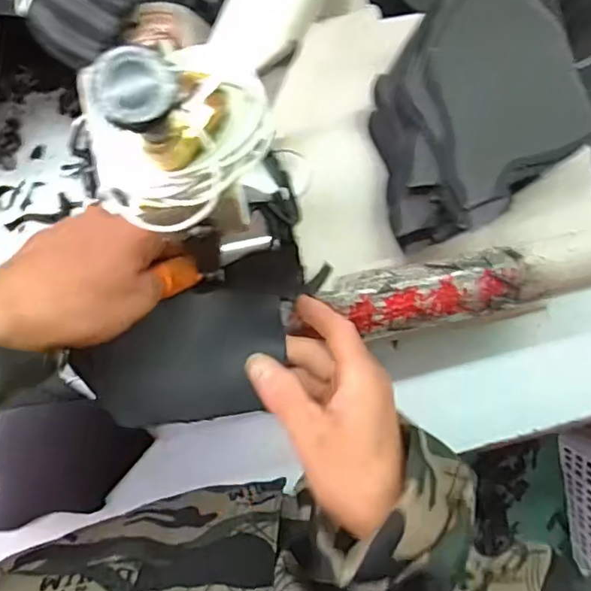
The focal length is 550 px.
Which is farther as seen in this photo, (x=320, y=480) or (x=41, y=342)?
(x=320, y=480)

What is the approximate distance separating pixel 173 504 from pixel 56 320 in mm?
227

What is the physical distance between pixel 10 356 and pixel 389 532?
19.6 cm

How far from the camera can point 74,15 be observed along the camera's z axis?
35.4cm

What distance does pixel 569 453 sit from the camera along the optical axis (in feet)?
4.14

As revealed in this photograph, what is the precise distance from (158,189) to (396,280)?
0.21 m

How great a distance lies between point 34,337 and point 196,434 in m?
0.26

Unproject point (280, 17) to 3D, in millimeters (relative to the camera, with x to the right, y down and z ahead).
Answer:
(-7, -133, 259)

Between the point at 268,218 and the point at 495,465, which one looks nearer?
the point at 268,218

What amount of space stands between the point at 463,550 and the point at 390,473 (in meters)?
0.05

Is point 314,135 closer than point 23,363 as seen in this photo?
No

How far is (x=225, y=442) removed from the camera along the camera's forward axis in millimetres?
487

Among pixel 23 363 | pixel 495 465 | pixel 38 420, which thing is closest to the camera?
pixel 23 363

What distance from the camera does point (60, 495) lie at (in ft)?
1.65

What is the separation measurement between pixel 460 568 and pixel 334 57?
1.066 ft

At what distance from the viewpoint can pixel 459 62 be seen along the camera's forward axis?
12.78 inches

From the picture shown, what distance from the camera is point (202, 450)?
495mm

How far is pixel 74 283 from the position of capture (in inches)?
10.89

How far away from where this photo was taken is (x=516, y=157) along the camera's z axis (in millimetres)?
324

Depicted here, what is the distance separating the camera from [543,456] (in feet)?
4.33

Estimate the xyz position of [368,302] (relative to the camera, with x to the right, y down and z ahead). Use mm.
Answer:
(50, 5, 376)

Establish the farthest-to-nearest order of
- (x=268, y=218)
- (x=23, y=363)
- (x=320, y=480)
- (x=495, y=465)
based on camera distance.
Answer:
(x=495, y=465), (x=268, y=218), (x=320, y=480), (x=23, y=363)

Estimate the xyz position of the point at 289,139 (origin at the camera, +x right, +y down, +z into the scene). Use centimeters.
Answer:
(-0.4, -10.7, 37.4)
